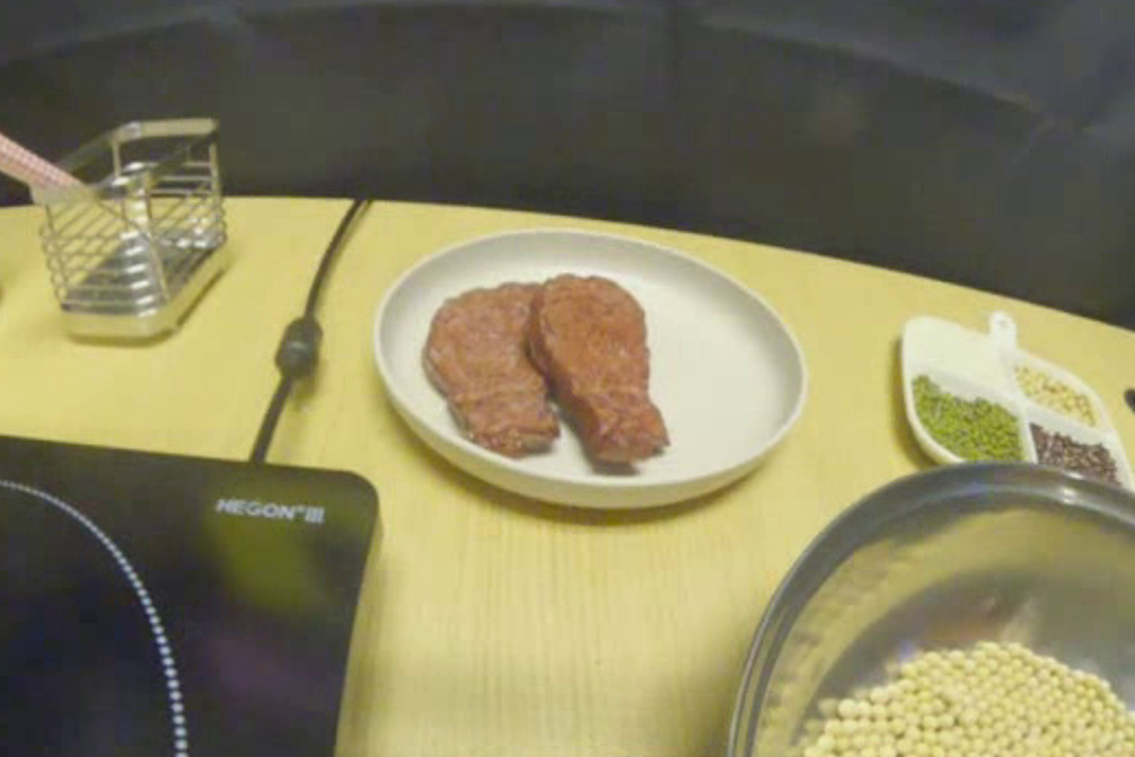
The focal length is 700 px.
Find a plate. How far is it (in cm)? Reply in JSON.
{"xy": [722, 344], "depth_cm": 41.7}
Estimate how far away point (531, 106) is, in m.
0.48
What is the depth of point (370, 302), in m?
0.39
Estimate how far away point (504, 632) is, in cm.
25.1
